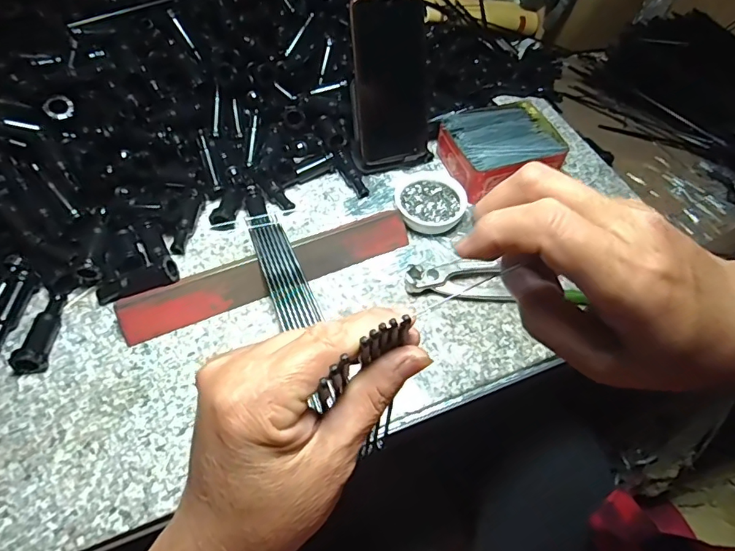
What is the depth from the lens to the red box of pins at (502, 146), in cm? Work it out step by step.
Edges: (444, 167), (551, 124)
Physical size across the view ~ 13.1 cm
Size in pixels = sqrt((551 - 444)**2 + (167 - 124)**2) = 115 px
Focal length ~ 490 px
Depth = focal length * physical size / size in pixels = 490 * 13.1 / 115 = 55.8 cm
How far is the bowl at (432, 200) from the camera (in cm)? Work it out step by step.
Edges: (395, 204), (469, 204)
Physical size across the view ~ 7.7 cm
Size in pixels = 469 - 395 = 74 px
Depth = focal length * physical size / size in pixels = 490 * 7.7 / 74 = 51.0 cm
